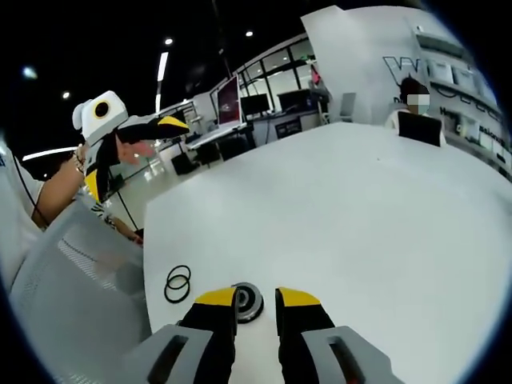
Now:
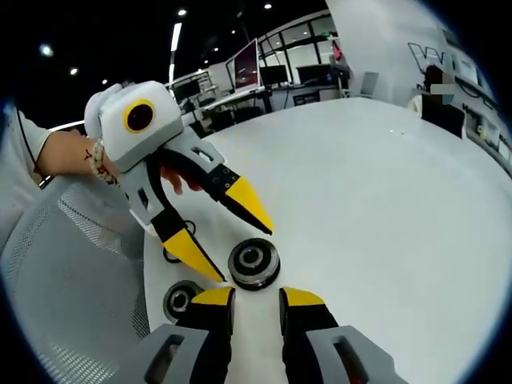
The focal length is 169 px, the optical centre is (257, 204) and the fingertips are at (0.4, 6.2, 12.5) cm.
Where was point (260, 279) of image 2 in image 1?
[248, 314]
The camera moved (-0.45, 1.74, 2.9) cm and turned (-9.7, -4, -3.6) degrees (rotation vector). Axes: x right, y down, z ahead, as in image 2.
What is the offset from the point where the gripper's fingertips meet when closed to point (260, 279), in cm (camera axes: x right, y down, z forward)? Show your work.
Same point in image 1: (248, 314)
Lens distortion: too large to triangulate
Estimated depth ≈ 11.9 cm
Right of the camera ≈ 0.2 cm
Down from the camera ≈ 5.6 cm
From the fingertips = (right, down, depth) − fingertips = (0.2, 5.6, 11.9) − (0.4, 6.2, 12.5) = (-0.2, -0.6, -0.6) cm
Would the fingertips close on that exact spot? yes
